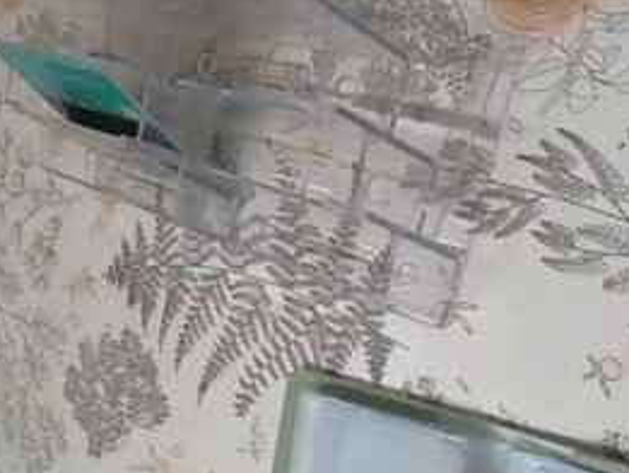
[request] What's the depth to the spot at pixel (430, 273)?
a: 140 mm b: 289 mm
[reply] b
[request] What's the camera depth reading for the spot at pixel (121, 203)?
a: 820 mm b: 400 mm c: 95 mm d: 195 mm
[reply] b
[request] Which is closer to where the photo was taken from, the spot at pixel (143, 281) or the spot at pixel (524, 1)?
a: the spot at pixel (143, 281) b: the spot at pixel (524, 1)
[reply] b
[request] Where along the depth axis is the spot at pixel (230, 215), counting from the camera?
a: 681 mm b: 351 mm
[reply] b
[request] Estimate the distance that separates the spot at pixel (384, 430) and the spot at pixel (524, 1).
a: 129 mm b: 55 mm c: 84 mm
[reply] a
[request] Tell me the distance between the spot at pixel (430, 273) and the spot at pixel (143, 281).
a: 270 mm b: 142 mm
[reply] b
